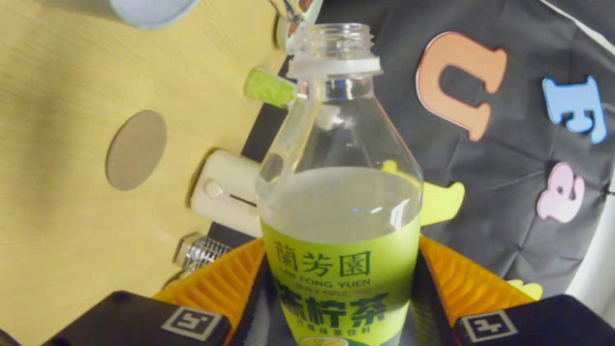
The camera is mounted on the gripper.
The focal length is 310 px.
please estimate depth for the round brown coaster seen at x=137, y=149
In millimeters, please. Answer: 355 mm.
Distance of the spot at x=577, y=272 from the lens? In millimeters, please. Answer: 864 mm.
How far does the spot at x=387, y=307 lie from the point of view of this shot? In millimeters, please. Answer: 112 mm.
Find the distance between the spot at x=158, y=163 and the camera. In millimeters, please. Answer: 422 mm.
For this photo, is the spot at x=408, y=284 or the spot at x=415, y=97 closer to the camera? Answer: The spot at x=408, y=284.
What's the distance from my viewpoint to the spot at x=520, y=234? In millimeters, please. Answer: 812 mm.
